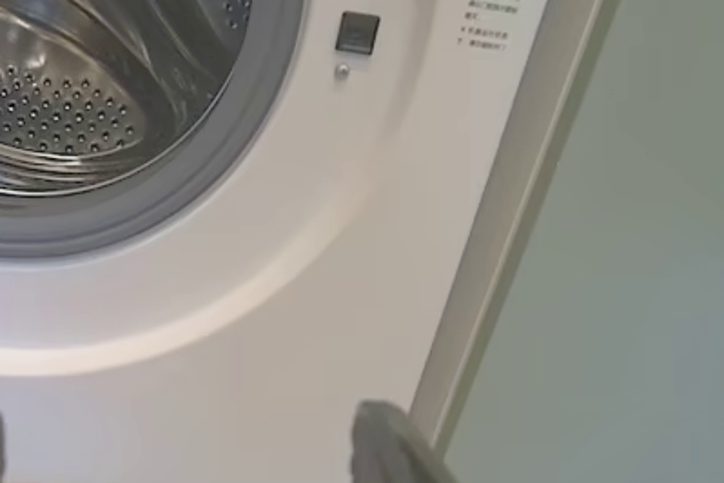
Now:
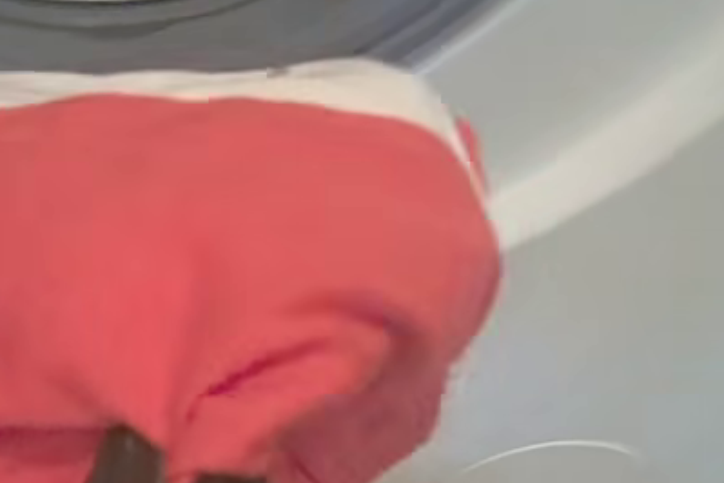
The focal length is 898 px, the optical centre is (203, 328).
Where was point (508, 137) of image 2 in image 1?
[193, 283]
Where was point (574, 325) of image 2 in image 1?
[233, 404]
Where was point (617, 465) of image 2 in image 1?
out of view
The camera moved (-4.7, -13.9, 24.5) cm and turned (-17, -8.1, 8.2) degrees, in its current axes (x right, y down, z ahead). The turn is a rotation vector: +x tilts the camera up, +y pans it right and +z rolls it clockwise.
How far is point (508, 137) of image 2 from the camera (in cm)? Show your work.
Match in image 1: (193, 283)
Lens distortion: small
Without the rotation = (193, 283) rotated by (17, 8.1, -8.2) degrees = (298, -5)
Disparity in x = 298 - 508 = -210 px
Pixels from centre = 298 - 203 = 95 px
Depth = (focal length · move right - pixels from centre · move ahead) / disparity = (898 · (-4.7) - 95 · 24.5) / (-210) = (-4220.6 - 2327.5) / (-210) = -6548.1 / (-210) = 31.2 cm
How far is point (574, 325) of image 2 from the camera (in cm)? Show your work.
Match in image 1: (233, 404)
Lens distortion: small
Without the rotation = (233, 404) rotated by (17, 8.1, -8.2) degrees = (355, 119)
Disparity in x = 355 - 574 = -219 px
Pixels from centre = 355 - 203 = 152 px
Depth = (focal length · move right - pixels from centre · move ahead) / disparity = (898 · (-4.7) - 152 · 24.5) / (-219) = (-4220.6 - 3724) / (-219) = -7944.6 / (-219) = 36.3 cm
